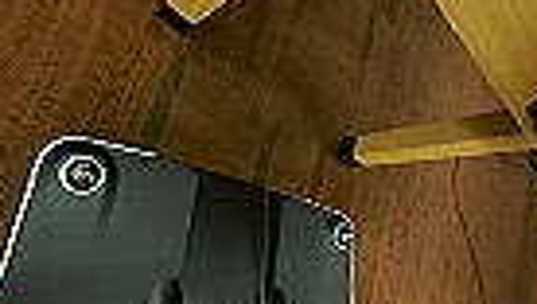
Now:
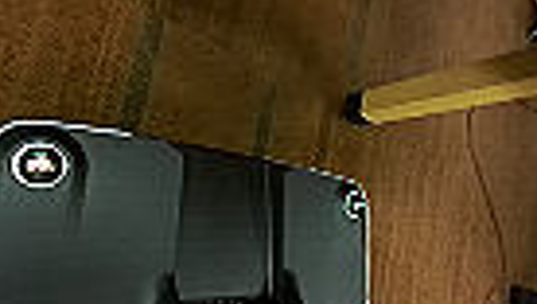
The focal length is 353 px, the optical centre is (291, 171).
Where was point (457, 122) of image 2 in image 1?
[442, 171]
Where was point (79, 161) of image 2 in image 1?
[112, 176]
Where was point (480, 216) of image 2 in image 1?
[462, 262]
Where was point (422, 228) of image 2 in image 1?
[406, 268]
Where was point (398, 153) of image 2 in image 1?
[387, 196]
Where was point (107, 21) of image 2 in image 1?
[137, 58]
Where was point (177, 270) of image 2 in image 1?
[182, 278]
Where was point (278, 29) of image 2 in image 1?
[284, 75]
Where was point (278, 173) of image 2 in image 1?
[275, 203]
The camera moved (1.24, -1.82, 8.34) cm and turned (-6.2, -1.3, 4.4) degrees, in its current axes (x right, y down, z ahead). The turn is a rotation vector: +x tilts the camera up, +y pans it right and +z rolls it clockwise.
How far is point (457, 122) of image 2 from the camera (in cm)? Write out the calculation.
Match in image 1: (442, 171)
Lens distortion: small
With the camera's turn undone = (442, 171) rotated by (6.2, 1.3, -4.4) degrees = (451, 120)
Parallax in x = 451 - 457 = -6 px, too small to triangulate
Depth by eye ≈ 156.3 cm
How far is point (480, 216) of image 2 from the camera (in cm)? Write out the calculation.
Match in image 1: (462, 262)
Lens distortion: small
With the camera's turn undone = (462, 262) rotated by (6.2, 1.3, -4.4) degrees = (473, 210)
Parallax in x = 473 - 480 = -7 px, too small to triangulate
Depth by eye ≈ 170.3 cm
